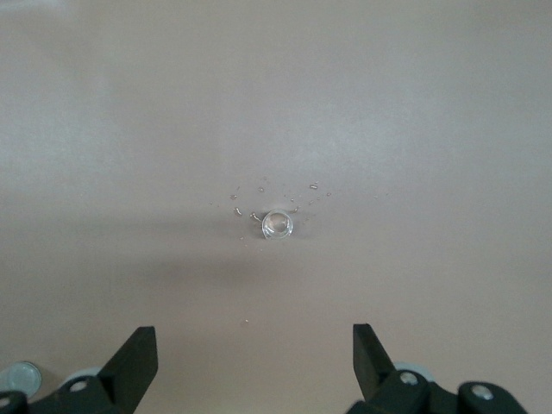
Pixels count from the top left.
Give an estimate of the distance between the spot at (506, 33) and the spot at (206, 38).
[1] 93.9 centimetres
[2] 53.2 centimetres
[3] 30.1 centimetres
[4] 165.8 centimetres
2

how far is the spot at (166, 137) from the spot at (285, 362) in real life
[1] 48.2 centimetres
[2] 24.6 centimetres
1

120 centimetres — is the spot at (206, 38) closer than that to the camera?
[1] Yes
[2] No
1

